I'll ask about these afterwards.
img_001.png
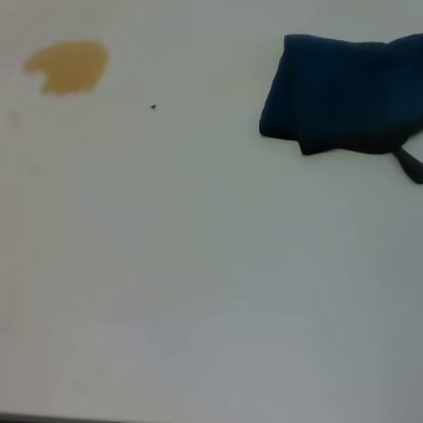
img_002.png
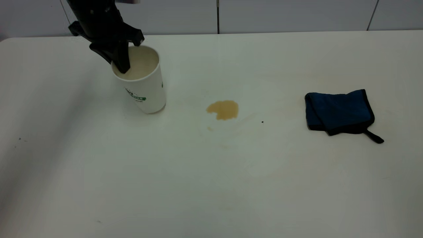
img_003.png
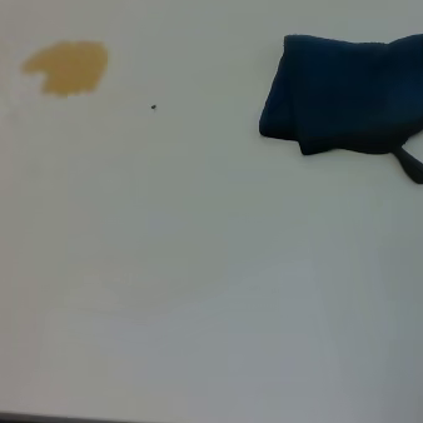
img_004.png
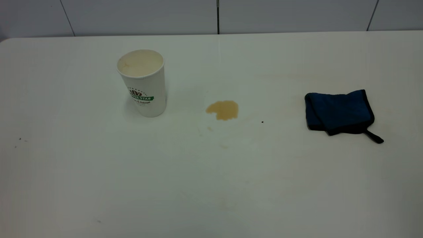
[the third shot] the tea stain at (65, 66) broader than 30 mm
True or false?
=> true
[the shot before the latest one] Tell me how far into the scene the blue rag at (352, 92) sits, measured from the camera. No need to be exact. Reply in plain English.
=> That's 580 mm.
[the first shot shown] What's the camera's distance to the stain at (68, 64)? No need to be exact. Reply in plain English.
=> I'd estimate 640 mm.
